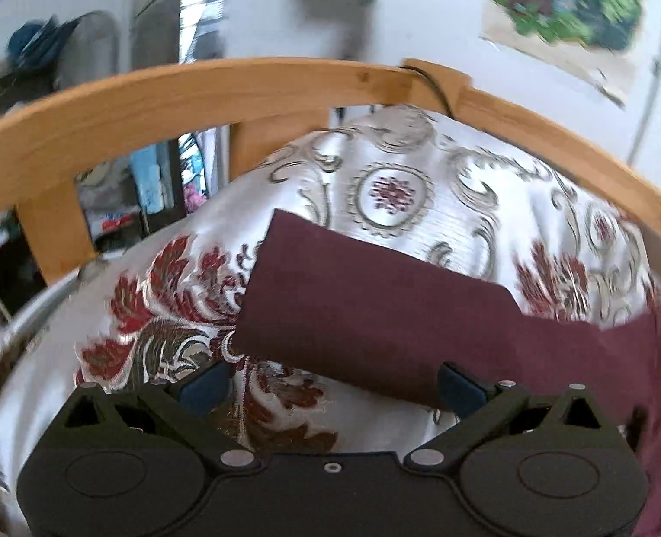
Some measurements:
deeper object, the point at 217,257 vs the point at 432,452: point at 217,257
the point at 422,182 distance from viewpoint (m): 0.235
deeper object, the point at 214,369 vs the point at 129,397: point at 214,369
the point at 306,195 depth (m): 0.212
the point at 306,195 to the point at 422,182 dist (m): 0.091
